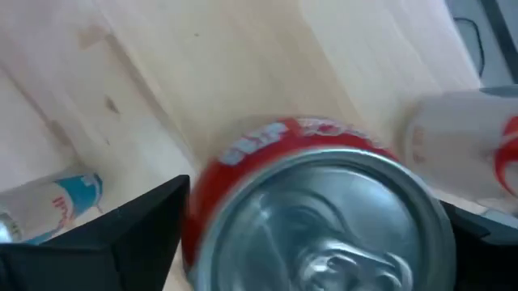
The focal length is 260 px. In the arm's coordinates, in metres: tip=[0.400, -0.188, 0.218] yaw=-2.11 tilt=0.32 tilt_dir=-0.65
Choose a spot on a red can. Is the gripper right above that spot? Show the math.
Red can: pixel (312, 211)
Spot straight below the gripper: (282, 189)
Error right in the picture: about 0.003 m
Error up in the picture: about 0.002 m
Picture right, in the arm's axes = (cos(yaw), sin(yaw)) = (cos(-2.11), sin(-2.11)) = (-0.513, -0.858)
Picture up, in the arm's axes = (-sin(yaw), cos(yaw)) = (0.858, -0.513)
Move = error right * picture right + error up * picture up = 0.003 * (-0.513, -0.858) + 0.002 * (0.858, -0.513) = (0.000, -0.004) m
Goal = tip + move = (0.400, -0.188) + (0.000, -0.004) = (0.400, -0.192) m
Distance to move = sqrt(0.000^2 + (-0.004)^2) = 0.004 m
Lined up (within 0.02 m)? 0.004 < 0.02, so yes
